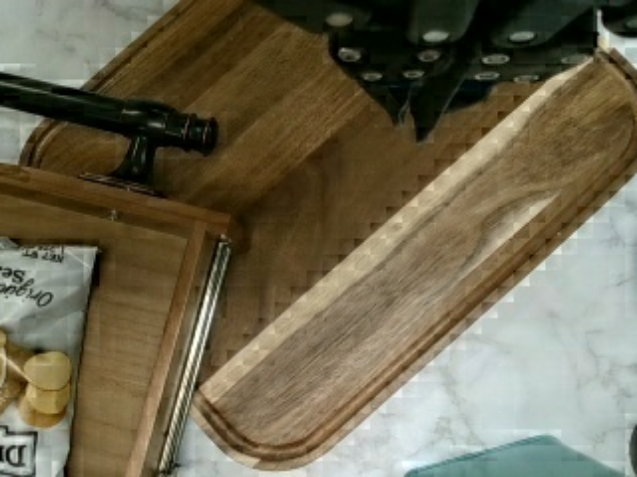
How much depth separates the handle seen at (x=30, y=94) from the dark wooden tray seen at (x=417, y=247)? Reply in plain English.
5.9 centimeters, approximately.
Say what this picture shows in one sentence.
A black robot gripper hovers above a wooden board on a marbled surface, next to a wooden drawer with a bag of snacks inside.
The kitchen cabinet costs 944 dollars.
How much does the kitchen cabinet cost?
944 dollars
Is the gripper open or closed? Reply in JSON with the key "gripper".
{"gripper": "closed"}
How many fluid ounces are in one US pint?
16 fluid ounces
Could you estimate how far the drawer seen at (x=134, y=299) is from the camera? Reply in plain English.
Maybe 40.7 centimeters.
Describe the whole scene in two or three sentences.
A wooden board with rounded corners and a groove around its edge lies diagonally on a white and grey marbled surface. On the left is a wooden drawer with a black handle, holding a silvery snack bag, and part of a flat teal object shows at the bottom right. A black gripper reaches in from the top.
